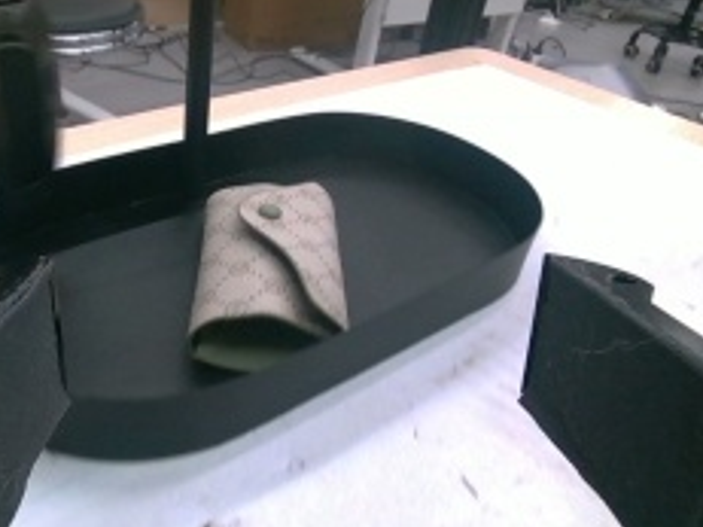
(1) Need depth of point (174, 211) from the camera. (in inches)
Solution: 13.1
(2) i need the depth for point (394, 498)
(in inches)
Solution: 8.6
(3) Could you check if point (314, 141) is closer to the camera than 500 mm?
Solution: yes
